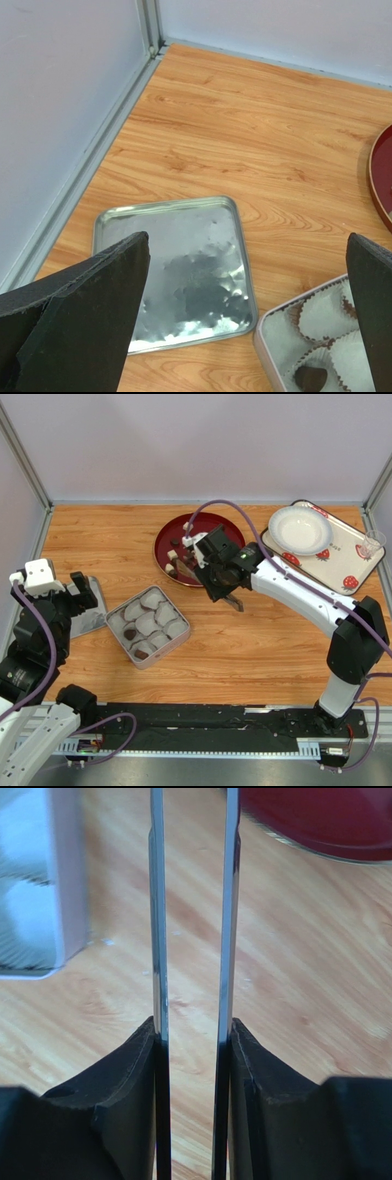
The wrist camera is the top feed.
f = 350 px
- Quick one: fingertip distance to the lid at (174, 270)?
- 31.1 centimetres
